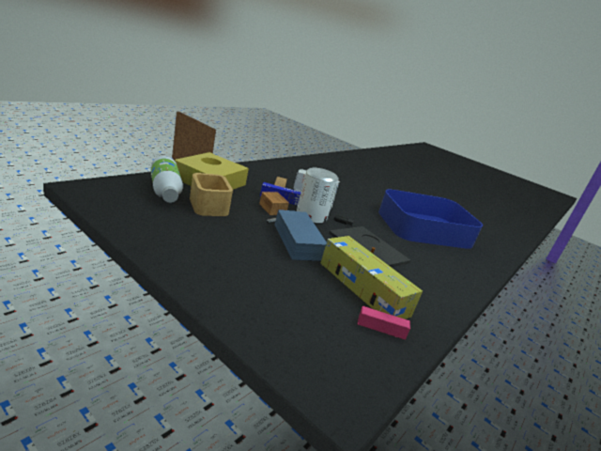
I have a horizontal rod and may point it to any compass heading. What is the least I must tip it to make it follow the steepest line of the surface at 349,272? Roughly 90 degrees
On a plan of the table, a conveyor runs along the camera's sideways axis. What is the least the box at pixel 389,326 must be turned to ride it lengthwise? Roughly 12 degrees
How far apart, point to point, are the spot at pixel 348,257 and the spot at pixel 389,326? Roughly 14 cm
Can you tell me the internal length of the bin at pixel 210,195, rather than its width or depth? Roughly 8 cm
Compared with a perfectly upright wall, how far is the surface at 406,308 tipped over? Roughly 0 degrees
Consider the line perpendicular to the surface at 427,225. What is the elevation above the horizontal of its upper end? Roughly 0 degrees
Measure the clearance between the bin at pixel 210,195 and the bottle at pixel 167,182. Roughly 2 cm
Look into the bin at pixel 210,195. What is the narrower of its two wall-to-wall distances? Roughly 6 cm
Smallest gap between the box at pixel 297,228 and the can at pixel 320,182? Roughly 3 cm
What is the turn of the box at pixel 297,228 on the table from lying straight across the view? Roughly 73 degrees
